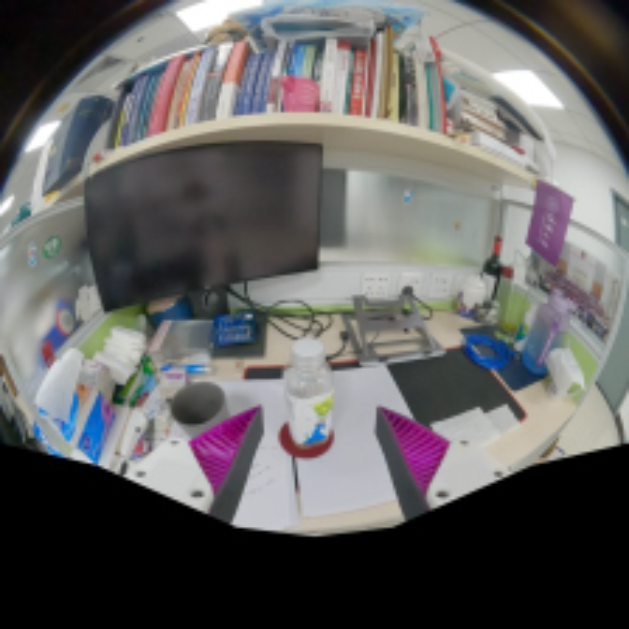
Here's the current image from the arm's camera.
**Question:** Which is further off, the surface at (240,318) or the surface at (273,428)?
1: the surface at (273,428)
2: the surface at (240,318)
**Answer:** 2

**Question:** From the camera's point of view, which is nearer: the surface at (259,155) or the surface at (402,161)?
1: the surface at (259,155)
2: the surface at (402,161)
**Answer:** 1

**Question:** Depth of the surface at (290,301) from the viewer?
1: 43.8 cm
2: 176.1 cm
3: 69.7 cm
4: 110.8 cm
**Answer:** 3

